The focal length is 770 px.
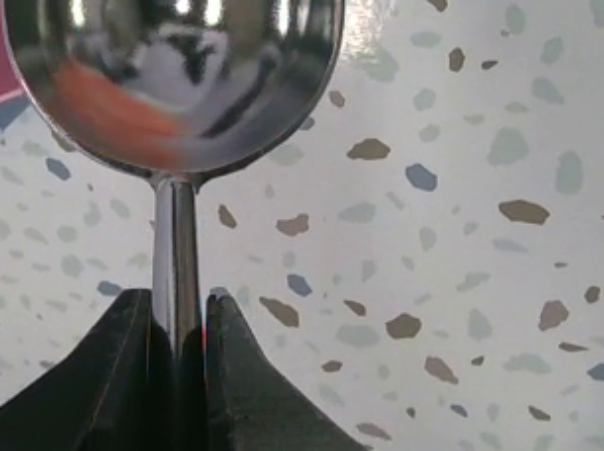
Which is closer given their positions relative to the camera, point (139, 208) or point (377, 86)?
point (377, 86)

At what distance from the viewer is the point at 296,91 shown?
13.1 centimetres

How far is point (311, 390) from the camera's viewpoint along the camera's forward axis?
46.7 centimetres

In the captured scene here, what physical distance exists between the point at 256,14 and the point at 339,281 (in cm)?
28.8

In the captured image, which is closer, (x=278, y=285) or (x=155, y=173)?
(x=155, y=173)

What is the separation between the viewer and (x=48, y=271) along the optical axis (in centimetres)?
47.2

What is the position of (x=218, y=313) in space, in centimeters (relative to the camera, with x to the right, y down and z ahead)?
(-1.4, 1.5, 13.1)

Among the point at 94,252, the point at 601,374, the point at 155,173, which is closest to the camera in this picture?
the point at 155,173

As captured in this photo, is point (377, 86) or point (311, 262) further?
point (311, 262)

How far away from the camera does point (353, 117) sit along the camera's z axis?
1.112ft

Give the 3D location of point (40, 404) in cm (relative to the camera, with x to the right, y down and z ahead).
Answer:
(-3.1, 2.1, 8.9)

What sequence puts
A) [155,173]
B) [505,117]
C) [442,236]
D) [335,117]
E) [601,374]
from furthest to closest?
1. [601,374]
2. [442,236]
3. [335,117]
4. [505,117]
5. [155,173]

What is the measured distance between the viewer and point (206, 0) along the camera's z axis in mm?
121

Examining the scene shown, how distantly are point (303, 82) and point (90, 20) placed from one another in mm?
37

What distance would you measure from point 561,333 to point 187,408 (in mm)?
303

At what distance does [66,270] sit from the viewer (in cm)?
46.5

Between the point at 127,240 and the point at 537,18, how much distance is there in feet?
0.82

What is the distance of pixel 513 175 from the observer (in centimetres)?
33.5

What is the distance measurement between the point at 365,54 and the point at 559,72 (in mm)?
75

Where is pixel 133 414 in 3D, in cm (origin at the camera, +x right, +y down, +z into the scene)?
(-2.3, 2.5, 10.4)

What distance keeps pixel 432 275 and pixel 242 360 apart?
0.28m

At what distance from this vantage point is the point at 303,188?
37.2 centimetres

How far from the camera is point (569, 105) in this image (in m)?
0.31
